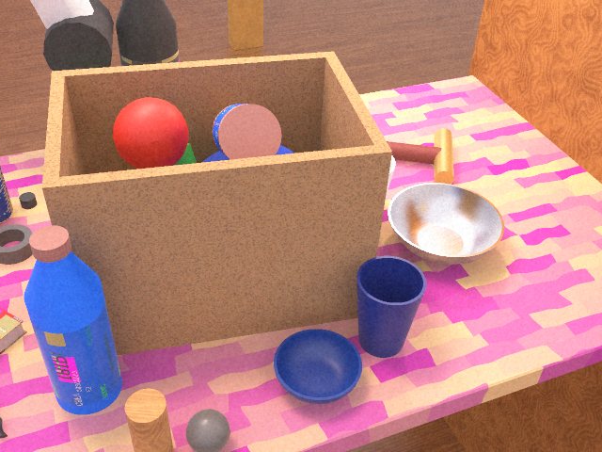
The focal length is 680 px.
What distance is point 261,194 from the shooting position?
2.003ft

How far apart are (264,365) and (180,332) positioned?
93 mm

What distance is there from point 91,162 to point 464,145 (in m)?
0.55

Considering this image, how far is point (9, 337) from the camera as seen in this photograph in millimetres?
704

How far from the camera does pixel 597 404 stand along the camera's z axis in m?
1.07

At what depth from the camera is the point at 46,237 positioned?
54.5 centimetres

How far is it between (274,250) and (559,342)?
0.33 metres

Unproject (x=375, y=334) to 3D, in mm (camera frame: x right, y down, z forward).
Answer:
(75, 109, 687)

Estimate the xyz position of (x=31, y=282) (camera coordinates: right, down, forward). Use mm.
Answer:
(-221, 46, 562)

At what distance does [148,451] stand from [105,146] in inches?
13.35

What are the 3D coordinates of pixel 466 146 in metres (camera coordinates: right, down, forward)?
(0.248, -0.120, 1.024)

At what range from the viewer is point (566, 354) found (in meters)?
0.73

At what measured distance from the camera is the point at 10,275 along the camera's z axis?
78.4 cm

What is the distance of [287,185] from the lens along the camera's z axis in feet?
2.00

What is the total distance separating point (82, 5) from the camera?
31.05 inches

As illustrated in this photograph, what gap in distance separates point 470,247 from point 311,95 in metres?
0.27

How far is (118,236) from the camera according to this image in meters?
0.60

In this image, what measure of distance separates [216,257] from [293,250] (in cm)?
7.4
